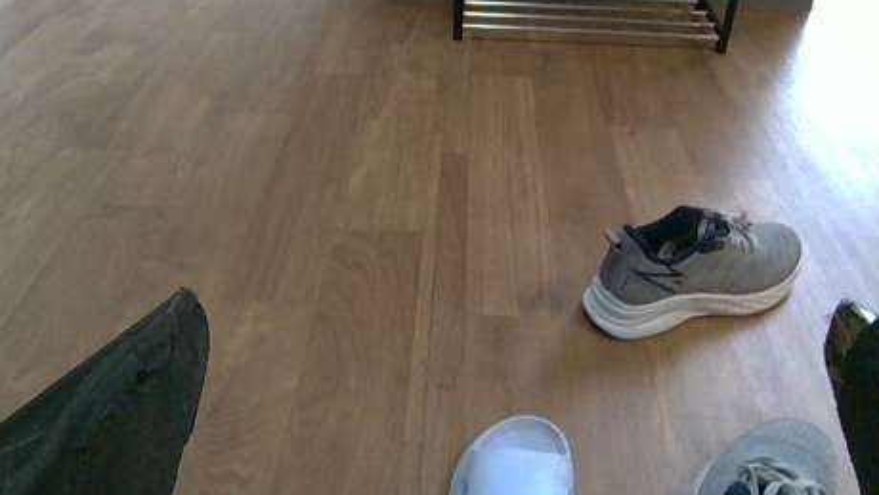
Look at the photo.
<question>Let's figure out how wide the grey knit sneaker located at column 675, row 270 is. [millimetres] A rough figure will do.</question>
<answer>111 mm</answer>
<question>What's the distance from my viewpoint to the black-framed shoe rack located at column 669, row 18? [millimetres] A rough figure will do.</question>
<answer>1513 mm</answer>
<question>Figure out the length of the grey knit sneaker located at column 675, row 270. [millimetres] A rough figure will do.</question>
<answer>235 mm</answer>
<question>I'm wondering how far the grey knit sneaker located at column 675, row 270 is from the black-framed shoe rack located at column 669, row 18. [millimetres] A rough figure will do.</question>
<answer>869 mm</answer>
